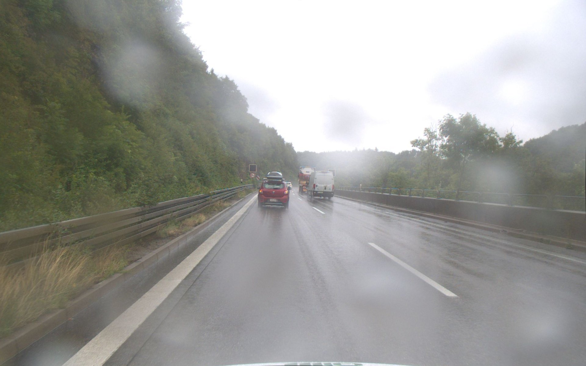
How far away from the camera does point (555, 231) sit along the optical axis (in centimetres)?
1423

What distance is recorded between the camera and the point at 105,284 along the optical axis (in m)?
6.54

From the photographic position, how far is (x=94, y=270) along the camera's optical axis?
662 cm

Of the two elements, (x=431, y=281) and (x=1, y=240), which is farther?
(x=431, y=281)

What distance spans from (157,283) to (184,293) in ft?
2.81

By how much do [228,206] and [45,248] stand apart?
18.7 m

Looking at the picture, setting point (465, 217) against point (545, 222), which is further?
point (465, 217)

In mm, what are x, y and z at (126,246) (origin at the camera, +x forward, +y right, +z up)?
(9424, -3283, -1219)

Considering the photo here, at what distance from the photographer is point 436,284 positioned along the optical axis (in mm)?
7570

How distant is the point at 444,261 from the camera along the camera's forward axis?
978 cm

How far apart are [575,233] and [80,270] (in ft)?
40.8

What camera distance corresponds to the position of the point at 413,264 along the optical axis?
376 inches

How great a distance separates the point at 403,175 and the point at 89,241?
46.6 meters

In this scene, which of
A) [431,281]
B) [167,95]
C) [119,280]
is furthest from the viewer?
[167,95]

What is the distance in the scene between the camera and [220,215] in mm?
19665

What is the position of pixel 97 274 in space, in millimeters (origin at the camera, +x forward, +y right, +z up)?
(6578, -2676, -1203)

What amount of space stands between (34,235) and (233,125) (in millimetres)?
68511

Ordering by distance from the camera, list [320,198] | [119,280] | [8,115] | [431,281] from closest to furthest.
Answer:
1. [119,280]
2. [431,281]
3. [8,115]
4. [320,198]

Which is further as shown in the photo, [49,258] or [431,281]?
[431,281]

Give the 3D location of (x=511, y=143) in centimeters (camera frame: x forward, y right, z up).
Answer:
(4584, 1992, 321)

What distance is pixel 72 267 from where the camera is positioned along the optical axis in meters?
6.22

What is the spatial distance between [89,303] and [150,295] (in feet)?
3.02

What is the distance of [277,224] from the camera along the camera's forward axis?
26172mm
